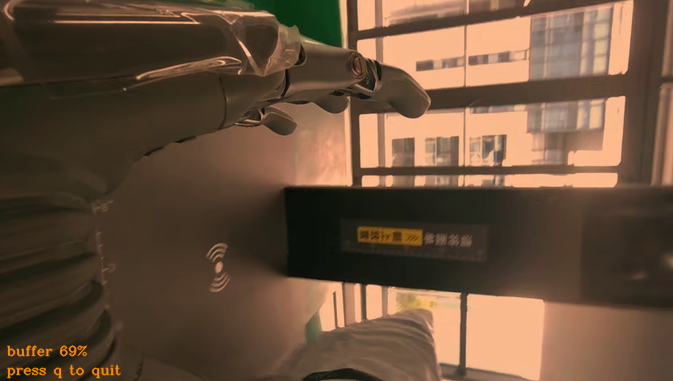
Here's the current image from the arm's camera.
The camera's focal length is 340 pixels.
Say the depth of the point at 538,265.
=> Roughly 0.380 m
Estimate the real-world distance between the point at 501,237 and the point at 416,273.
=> Roughly 0.108 m
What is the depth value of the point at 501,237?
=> Roughly 0.390 m
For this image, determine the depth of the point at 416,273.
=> Roughly 0.424 m
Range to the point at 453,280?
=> Roughly 0.410 m
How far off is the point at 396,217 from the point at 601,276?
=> Roughly 0.225 m
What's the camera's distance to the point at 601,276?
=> Roughly 0.360 m
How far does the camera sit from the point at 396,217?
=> Roughly 0.429 m
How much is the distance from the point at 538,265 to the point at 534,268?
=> Roughly 0.006 m
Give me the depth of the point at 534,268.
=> Roughly 0.381 m
